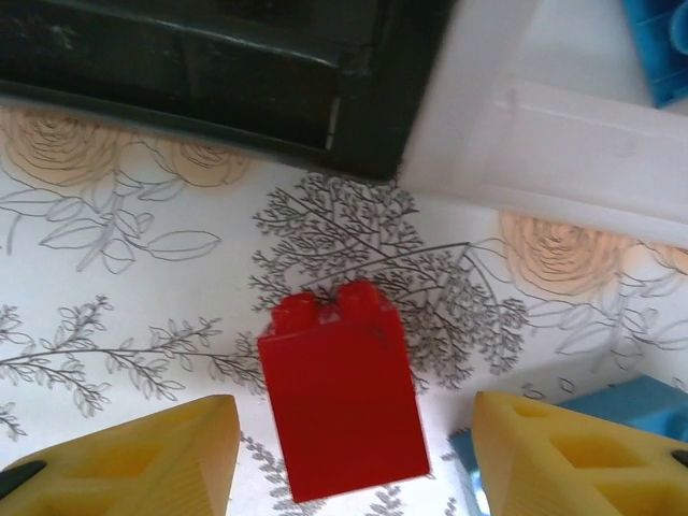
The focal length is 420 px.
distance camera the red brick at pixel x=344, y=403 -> Judging by eye, the red brick at pixel x=344, y=403 is 9.1 cm from the camera.
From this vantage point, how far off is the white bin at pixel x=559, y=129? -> The camera sees the white bin at pixel x=559, y=129 at a depth of 7.8 cm.
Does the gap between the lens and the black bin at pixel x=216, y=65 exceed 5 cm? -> Yes.
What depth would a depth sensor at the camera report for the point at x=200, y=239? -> The scene depth at the point at x=200, y=239 is 11.9 cm.
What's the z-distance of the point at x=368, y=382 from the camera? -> The point at x=368, y=382 lies at roughly 9.1 cm from the camera.
